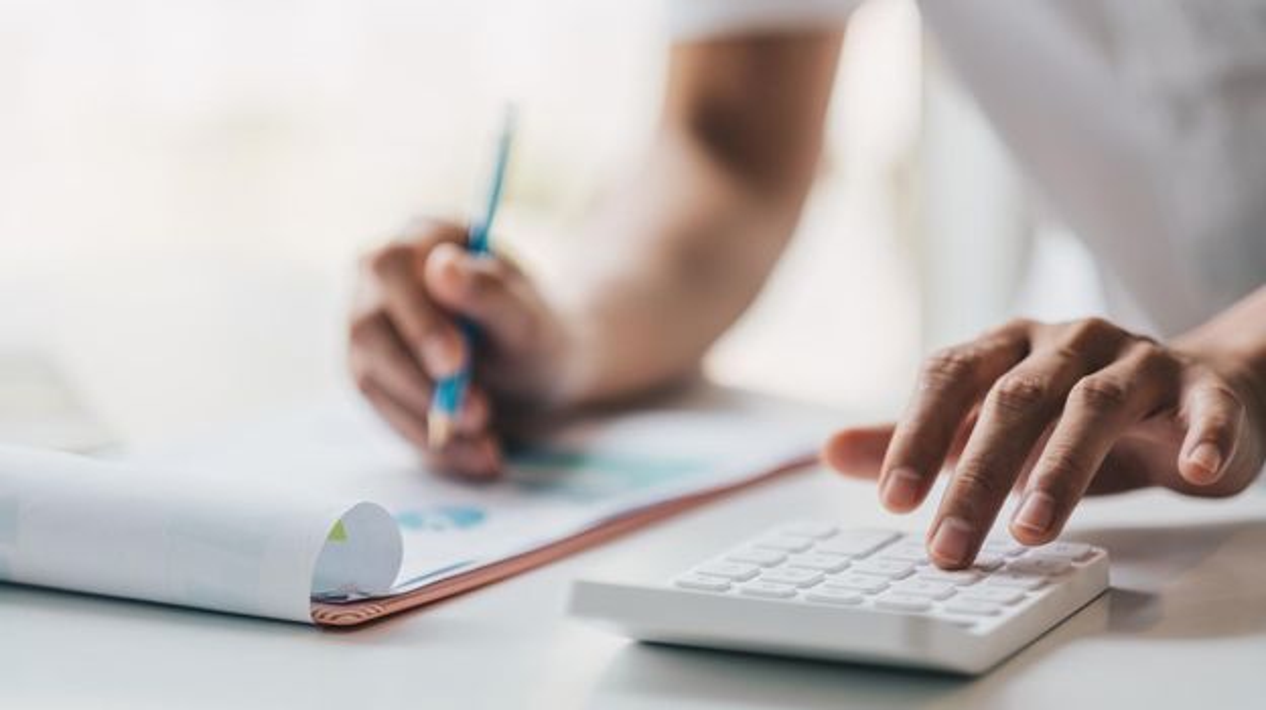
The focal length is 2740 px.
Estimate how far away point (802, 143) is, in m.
1.458
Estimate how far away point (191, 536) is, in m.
0.892
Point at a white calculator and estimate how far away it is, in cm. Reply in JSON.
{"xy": [855, 599], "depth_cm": 82.8}
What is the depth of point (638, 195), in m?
1.451
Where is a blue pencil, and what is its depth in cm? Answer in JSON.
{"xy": [475, 246], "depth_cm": 122.9}
